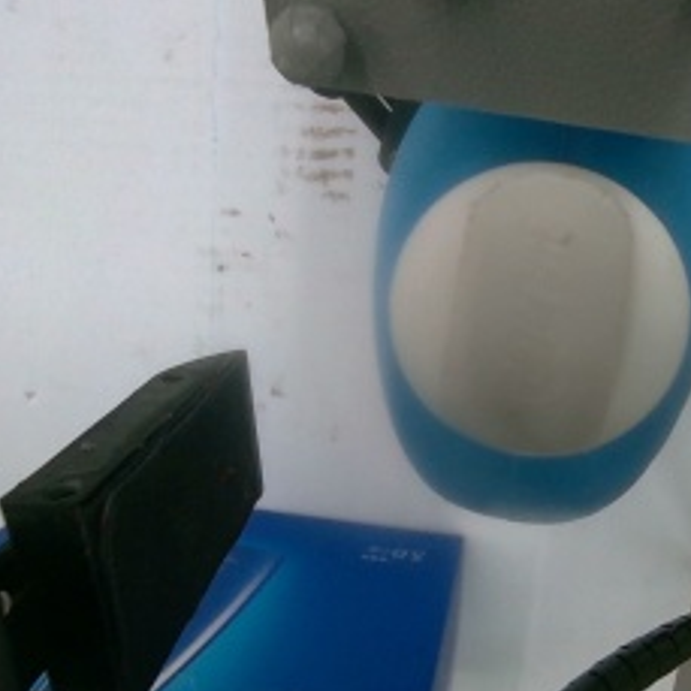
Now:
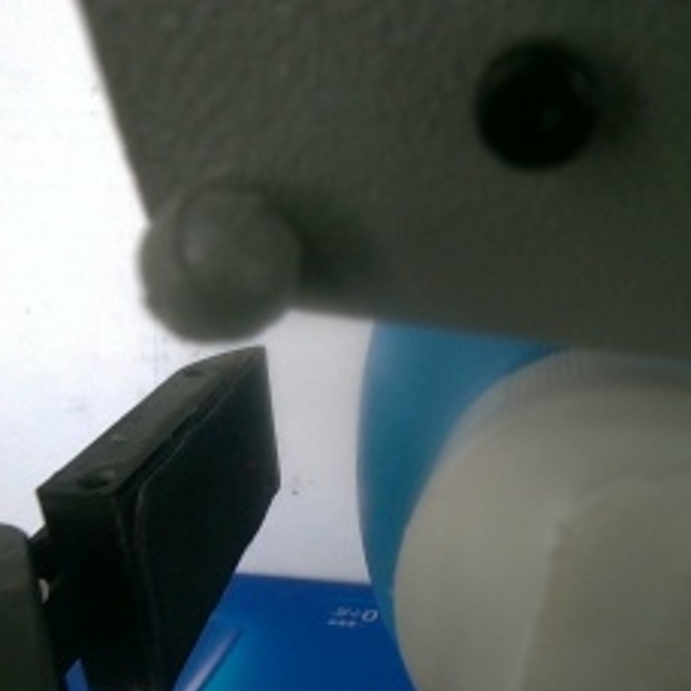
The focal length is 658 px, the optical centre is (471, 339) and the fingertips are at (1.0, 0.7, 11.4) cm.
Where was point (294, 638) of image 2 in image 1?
[329, 568]
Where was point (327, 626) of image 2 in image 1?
[360, 560]
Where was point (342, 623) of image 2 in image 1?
[374, 558]
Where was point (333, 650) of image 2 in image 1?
[366, 583]
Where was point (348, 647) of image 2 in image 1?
[381, 580]
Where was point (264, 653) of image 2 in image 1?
[303, 582]
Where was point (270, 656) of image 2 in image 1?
[308, 586]
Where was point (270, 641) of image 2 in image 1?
[308, 571]
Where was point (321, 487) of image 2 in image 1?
[356, 431]
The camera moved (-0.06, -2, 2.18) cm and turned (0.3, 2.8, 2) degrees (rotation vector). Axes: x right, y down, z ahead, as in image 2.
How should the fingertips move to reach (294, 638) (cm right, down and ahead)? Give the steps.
Same point in image 1: (329, 568)
Lens distortion: small
Corrected for the turn = (329, 568) rotated by (-0.3, -2.8, -2) degrees = (303, 580)
Parallax in y = 580 − 638 = -58 px
Pixels from centre = 580 − 339 = 241 px
Depth = (focal length × move down − pixels from centre × move ahead) / parallax = (658 × (-2) − 241 × 2.18) / (-58) = (-1316 − 525.38) / (-58) = -1841.38 / (-58) = 31.7 cm
Right of the camera = (x − centre x) × depth / focal length = (294 − 471) × 31.7 / 658 = -8.5 cm
Down from the camera = (y − centre y) × depth / focal length = (638 − 339) × 31.7 / 658 = 14.4 cm
Offset = (right, down, depth) − fingertips = (-8.5, 14.4, 31.7) − (1.0, 0.7, 11.4) = (-9.5, 13.7, 20.3) cm
If I closed now, would that point be between the fingertips? no
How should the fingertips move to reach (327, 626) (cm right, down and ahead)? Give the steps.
Same point in image 1: (360, 560)
Lens distortion: small
Corrected for the turn = (360, 560) rotated by (-0.3, -2.8, -2) degrees = (334, 570)
Parallax in y = 570 − 626 = -56 px
Pixels from centre = 570 − 339 = 231 px
Depth = (focal length × move down − pixels from centre × move ahead) / parallax = (658 × (-2) − 231 × 2.18) / (-56) = (-1316 − 503.58) / (-56) = -1819.58 / (-56) = 32.5 cm
Right of the camera ≈ -7.2 cm
Down from the camera ≈ 14.3 cm
Offset = (right, down, depth) − fingertips = (-7.2, 14.3, 32.5) − (1.0, 0.7, 11.4) = (-8.2, 13.6, 21.1) cm
If I closed now, would that point be between the fingertips? no
